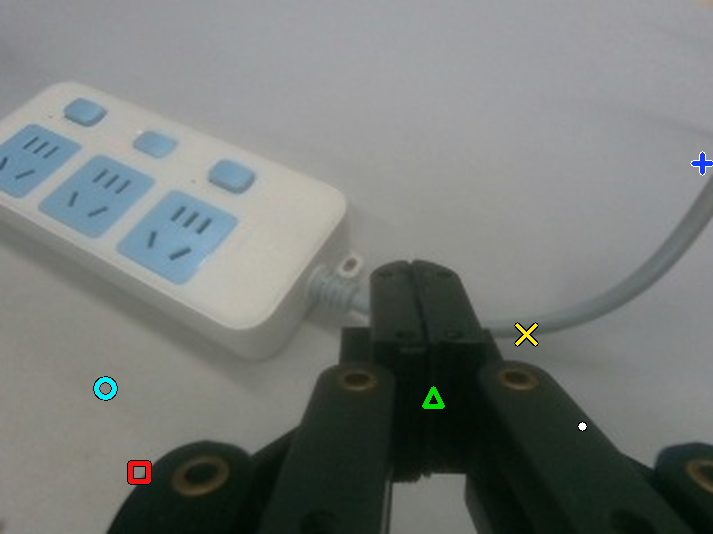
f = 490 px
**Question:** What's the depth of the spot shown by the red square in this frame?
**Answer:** 0.167 m

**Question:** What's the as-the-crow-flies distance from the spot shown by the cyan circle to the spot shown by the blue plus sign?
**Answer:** 0.291 m

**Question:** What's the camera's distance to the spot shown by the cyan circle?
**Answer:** 0.184 m

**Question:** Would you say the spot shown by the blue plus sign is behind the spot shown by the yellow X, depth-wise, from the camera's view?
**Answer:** yes

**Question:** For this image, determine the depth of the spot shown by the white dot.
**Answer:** 0.061 m

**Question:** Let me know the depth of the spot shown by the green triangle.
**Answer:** 0.081 m

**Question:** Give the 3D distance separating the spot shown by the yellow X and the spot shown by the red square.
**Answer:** 0.145 m

